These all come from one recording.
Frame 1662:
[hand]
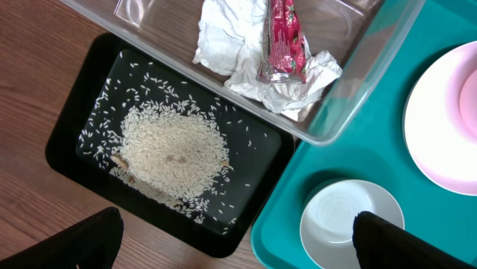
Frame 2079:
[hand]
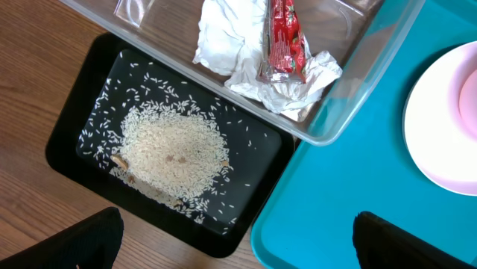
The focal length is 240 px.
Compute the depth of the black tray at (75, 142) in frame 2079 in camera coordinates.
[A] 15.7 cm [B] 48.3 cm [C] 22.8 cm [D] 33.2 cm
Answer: [D] 33.2 cm
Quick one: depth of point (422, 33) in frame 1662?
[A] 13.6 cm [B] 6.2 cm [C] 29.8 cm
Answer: [C] 29.8 cm
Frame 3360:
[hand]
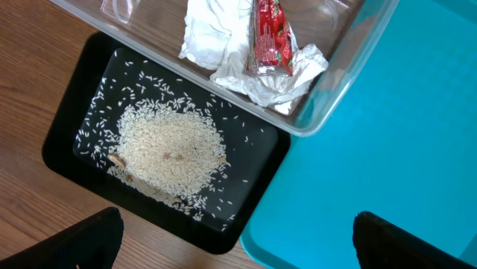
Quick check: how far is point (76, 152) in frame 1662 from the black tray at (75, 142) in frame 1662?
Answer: 1.4 cm
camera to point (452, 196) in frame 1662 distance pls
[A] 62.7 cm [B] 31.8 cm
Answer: [B] 31.8 cm
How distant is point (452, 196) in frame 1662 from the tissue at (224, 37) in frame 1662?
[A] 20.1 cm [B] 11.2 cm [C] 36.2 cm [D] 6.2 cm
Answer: [C] 36.2 cm
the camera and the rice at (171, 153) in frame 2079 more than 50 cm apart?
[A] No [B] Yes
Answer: [A] No
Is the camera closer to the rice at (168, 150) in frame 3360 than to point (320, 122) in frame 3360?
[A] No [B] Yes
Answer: [A] No
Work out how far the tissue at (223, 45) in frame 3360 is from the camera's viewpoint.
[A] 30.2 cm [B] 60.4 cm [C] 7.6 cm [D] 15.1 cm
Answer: [A] 30.2 cm
